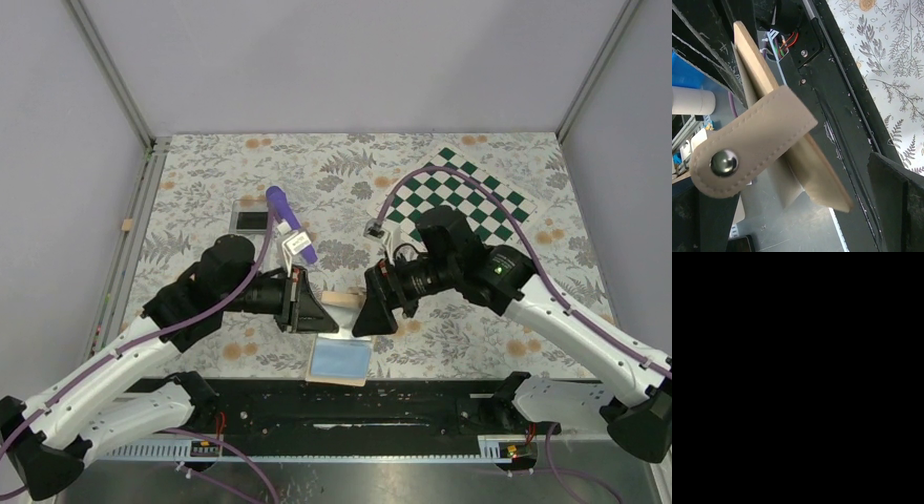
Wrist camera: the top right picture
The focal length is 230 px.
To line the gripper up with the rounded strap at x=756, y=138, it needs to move 1.8 centimetres to the left.
